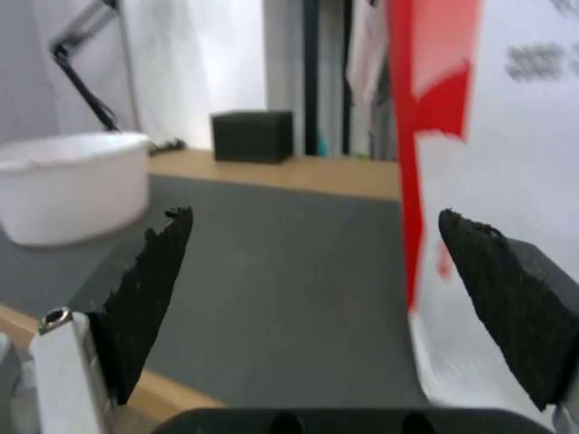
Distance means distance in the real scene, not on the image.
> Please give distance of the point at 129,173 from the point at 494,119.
45.3 centimeters
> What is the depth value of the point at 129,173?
44.1 centimeters
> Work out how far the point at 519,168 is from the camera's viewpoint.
15.5 centimeters
